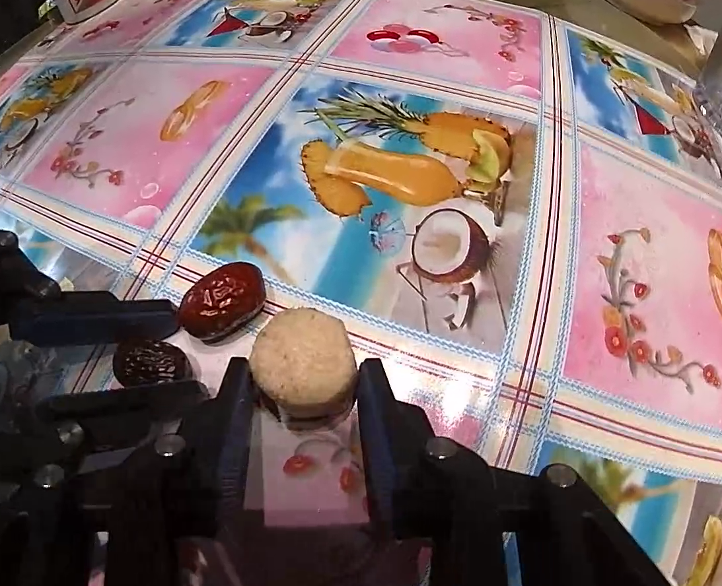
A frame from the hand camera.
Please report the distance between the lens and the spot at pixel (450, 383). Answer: 0.130 meters
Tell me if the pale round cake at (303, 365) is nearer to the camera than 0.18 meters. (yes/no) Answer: Yes
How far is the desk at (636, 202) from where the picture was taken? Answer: 0.161 meters
